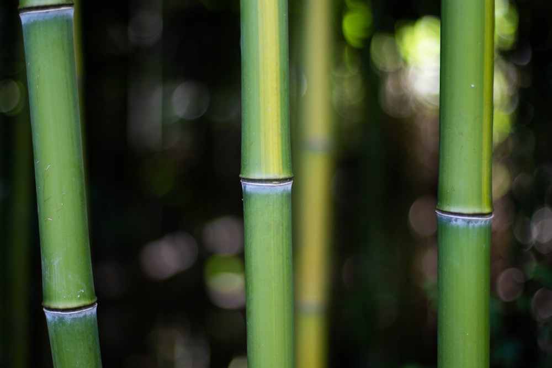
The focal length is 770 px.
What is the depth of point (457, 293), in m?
0.61
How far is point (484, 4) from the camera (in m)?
0.59
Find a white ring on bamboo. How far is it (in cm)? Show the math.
Position in the image: (465, 216)
Opposite edges: (435, 211), (492, 217)
Size in pixels = sqrt((492 - 435)**2 + (217 - 211)**2) = 57 px
Real size ~ 4.5 cm
Distance from the camera = focal length * real size / size in pixels = 770 * 4.5 / 57 = 60.8 cm
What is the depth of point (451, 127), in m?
0.60
